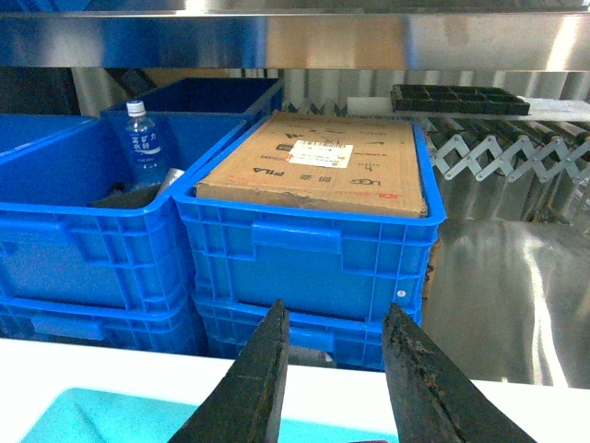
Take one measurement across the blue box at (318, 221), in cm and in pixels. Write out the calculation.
True size ≈ 29.2 cm
Opposite edges: (182, 220), (438, 223)
Size in pixels = √((438 − 182)² + (223 − 220)²) = 256 px
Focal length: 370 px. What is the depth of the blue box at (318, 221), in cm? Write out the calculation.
Distance = focal length × true size / size in pixels = 370 × 29.2 / 256 = 42.2 cm
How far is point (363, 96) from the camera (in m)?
1.783
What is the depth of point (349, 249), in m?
0.422
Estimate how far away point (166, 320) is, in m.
0.488
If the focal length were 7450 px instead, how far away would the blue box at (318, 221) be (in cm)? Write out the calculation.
Distance = focal length × true size / size in pixels = 7450 × 29.2 / 256 = 849.8 cm
